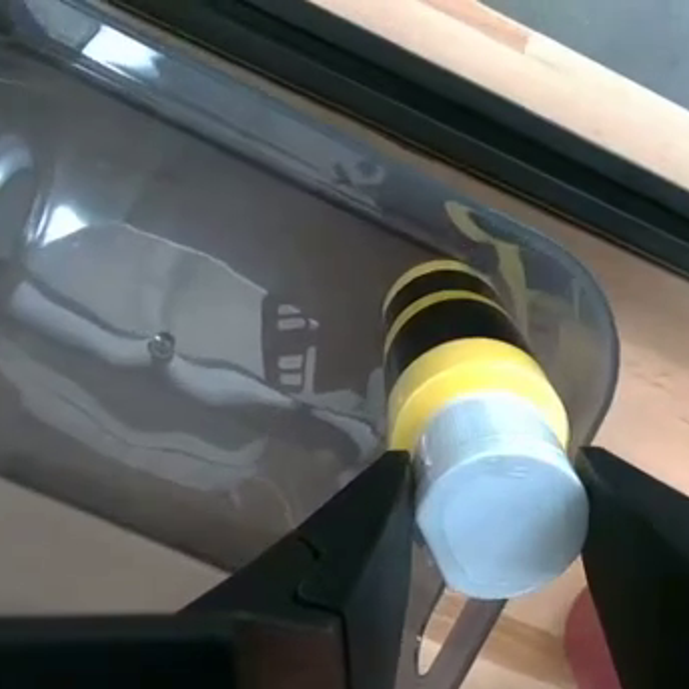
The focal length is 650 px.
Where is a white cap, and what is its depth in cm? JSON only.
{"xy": [501, 503], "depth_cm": 8.9}
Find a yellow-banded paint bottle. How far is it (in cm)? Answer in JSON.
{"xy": [475, 403], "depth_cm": 10.4}
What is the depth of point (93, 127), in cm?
18.1
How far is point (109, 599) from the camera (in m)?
0.209
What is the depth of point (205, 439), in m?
0.200
